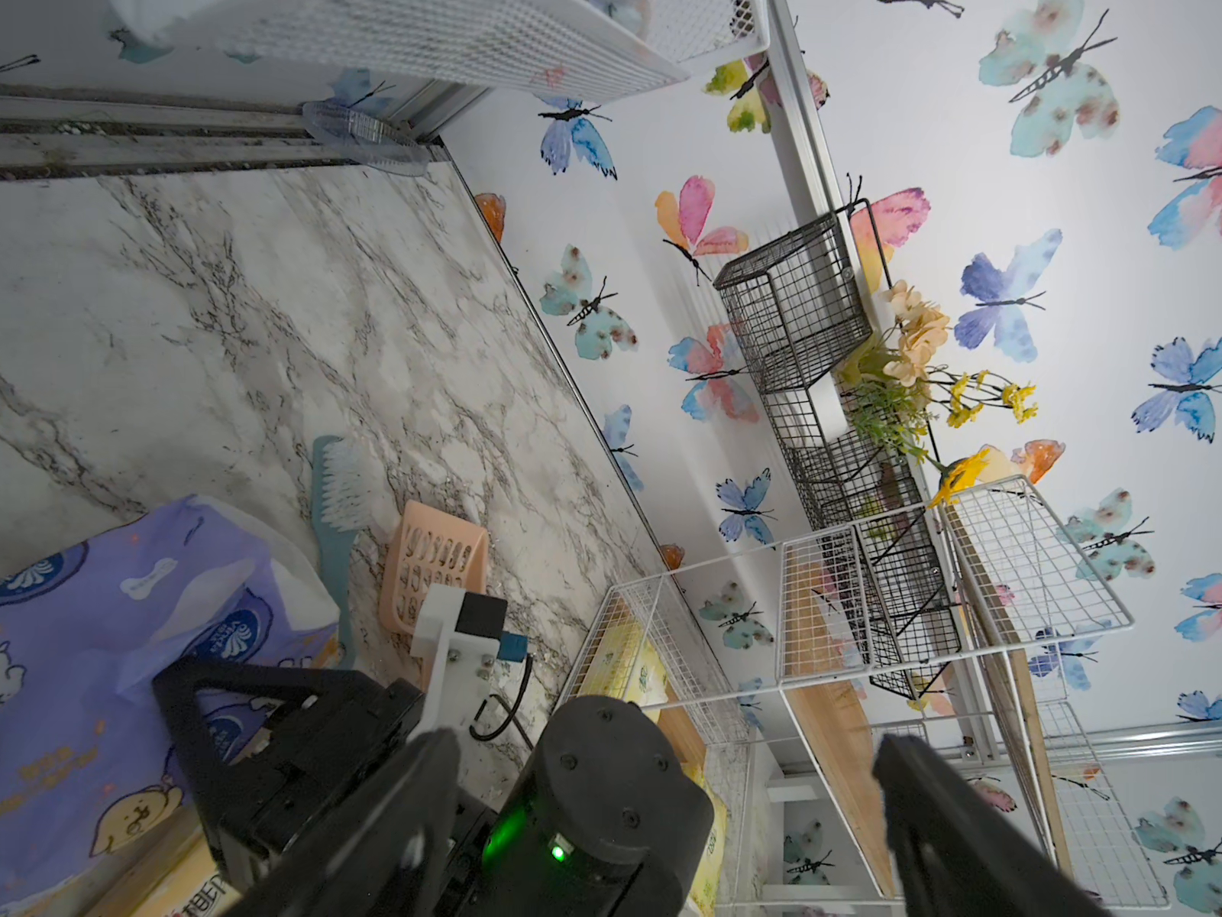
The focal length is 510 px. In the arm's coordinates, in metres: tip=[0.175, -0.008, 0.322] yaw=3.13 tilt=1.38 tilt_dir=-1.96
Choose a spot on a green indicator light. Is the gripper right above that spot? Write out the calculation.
Green indicator light: pixel (557, 851)
Going straight down, the gripper lands at: (48, 836)
Gap right in the image ≈ 0.059 m
Gap up in the image ≈ -0.007 m
Image right, in the arm's axes = (cos(yaw), sin(yaw)) = (cos(3.13), sin(3.13)) = (-1.000, 0.012)
Image up, in the arm's axes = (-sin(yaw), cos(yaw)) = (-0.012, -1.000)
Move = gap right × image right + gap up × image up = 0.059 × (-1.000, 0.012) + (-0.007) × (-0.012, -1.000) = (-0.059, 0.008) m
Goal = tip + move = (0.175, -0.008) + (-0.059, 0.008) = (0.116, 0.000) m
Distance to move = √((-0.059)² + 0.008²) = 0.060 m
Lined up (within 0.02 m)? 0.060 ≥ 0.02, so no
